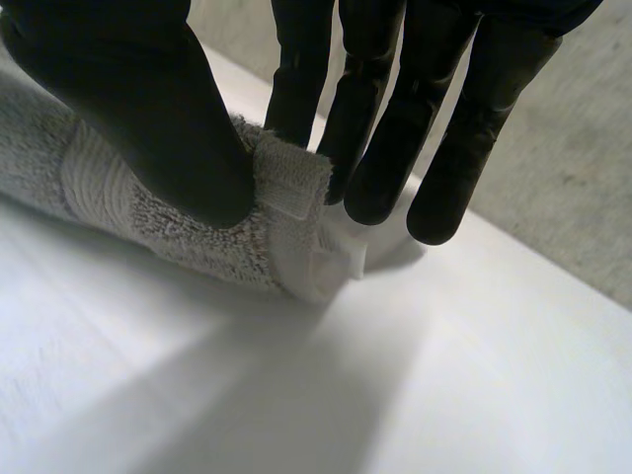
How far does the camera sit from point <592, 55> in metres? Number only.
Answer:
0.479
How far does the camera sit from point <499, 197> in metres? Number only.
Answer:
0.570
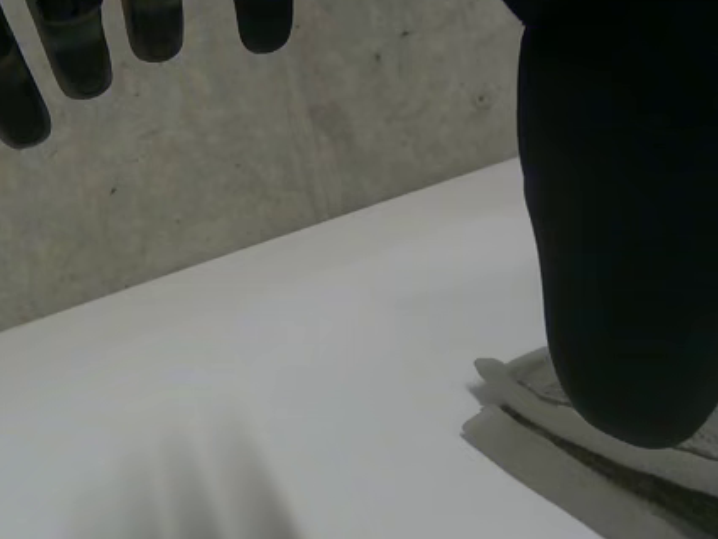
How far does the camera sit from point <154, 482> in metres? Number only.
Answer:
0.314
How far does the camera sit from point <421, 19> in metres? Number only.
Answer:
0.735
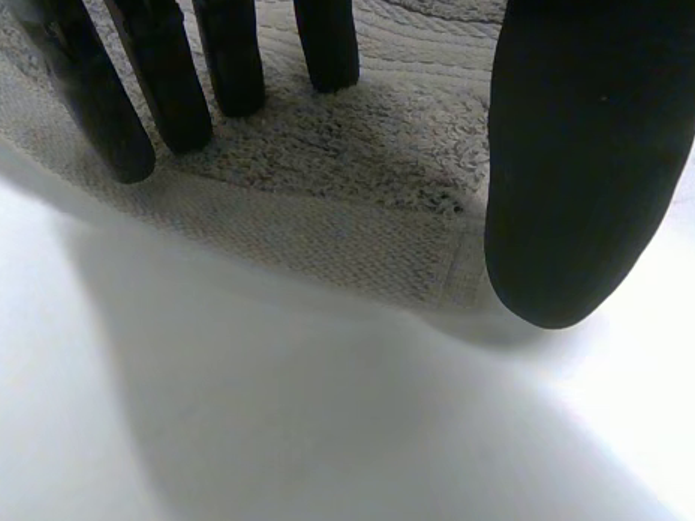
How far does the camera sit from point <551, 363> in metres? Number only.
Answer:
0.241
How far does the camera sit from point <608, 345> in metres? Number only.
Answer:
0.244
